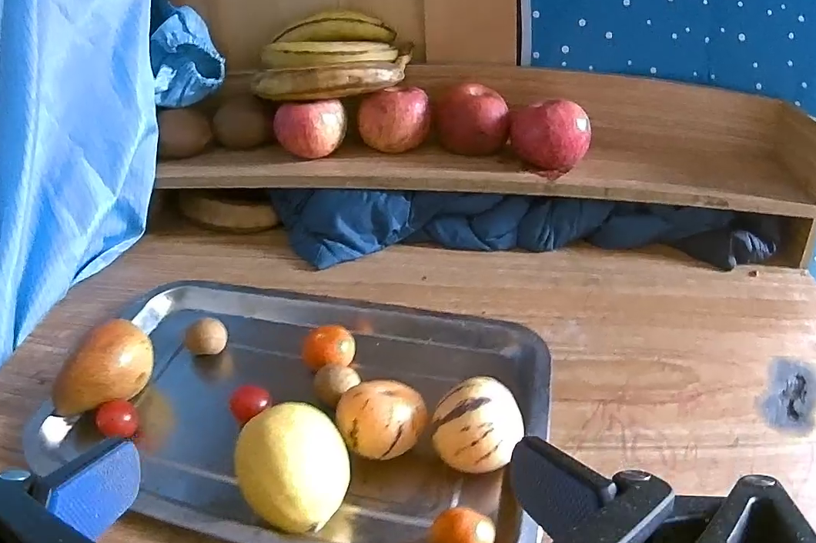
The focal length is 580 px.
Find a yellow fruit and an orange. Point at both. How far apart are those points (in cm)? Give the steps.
Yellow fruit: pixel (289, 458), depth ≈ 25.9 cm
Orange: pixel (328, 344), depth ≈ 36.6 cm
Gap across the image ≈ 4.9 cm
Depth gap = 36.6 − 25.9 = 10.7 cm
Straight-line distance = √(gap across the image² + depth gap²) = √(4.9² + 10.7²) = 11.8 cm
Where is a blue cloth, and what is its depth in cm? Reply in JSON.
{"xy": [332, 226], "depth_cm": 48.7}
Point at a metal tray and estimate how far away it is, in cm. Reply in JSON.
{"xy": [379, 531], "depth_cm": 27.3}
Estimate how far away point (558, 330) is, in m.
0.391
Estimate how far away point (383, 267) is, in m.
0.479
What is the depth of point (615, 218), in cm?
45.8
